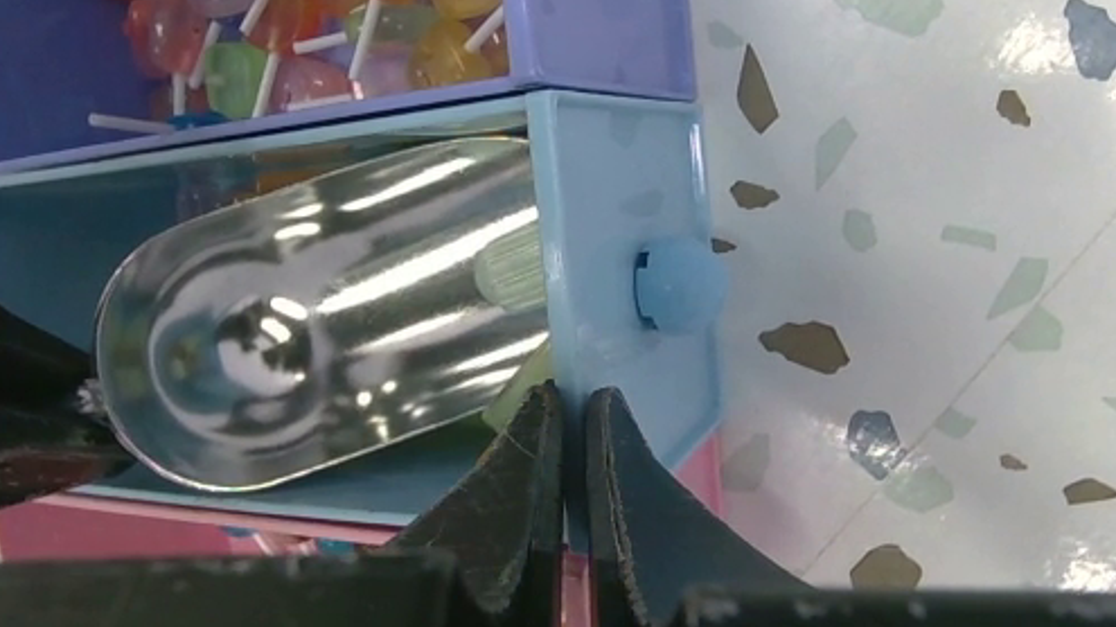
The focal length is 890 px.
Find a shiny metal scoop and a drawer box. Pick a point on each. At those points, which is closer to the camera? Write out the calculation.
Shiny metal scoop: at (312, 323), depth ≈ 18.4 cm
Drawer box: at (41, 237), depth ≈ 22.0 cm
Compare the depths: 18.4 < 22.0
Closer to the camera: shiny metal scoop
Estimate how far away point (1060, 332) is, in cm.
17.5
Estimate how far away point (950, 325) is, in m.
0.18
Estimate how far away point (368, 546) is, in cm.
16.8
